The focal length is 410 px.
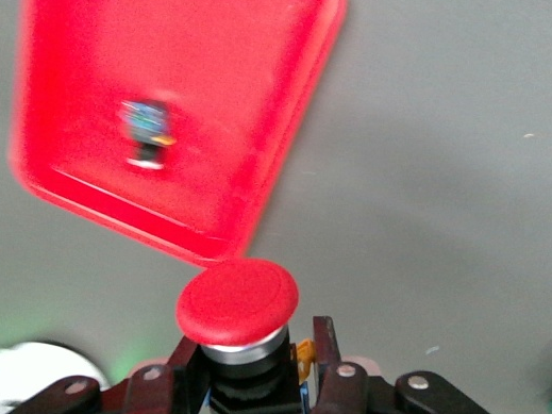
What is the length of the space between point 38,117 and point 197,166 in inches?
6.89

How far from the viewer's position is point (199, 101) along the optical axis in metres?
0.411

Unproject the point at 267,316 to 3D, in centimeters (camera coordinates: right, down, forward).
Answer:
(-0.2, 3.2, 11.9)

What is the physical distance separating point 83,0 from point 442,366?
1.855 feet

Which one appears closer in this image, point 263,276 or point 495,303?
point 263,276

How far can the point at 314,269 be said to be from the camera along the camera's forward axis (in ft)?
1.563

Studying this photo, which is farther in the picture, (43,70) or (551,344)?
(551,344)

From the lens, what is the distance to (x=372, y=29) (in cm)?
35.7

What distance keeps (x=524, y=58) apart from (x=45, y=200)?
1.649ft

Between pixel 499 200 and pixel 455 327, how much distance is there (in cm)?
16.6

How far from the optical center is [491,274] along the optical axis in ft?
1.440

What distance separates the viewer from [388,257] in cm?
45.2

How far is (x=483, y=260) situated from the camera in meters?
0.434

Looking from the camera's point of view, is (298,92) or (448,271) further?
(448,271)

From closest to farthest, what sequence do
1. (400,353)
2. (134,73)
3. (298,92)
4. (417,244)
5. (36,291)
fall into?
(298,92) < (134,73) < (417,244) < (400,353) < (36,291)

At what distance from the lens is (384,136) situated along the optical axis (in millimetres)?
396

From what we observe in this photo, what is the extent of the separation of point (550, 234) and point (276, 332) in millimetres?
398

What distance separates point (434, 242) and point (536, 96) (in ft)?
0.556

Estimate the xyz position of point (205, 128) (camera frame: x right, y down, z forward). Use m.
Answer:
(-0.071, -0.080, 0.422)

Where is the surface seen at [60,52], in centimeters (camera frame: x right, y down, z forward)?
(-21.5, -15.4, 41.4)

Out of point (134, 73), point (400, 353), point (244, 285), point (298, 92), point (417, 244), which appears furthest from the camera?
point (400, 353)

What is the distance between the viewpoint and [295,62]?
37.5cm

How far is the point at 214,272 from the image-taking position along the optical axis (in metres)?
0.134
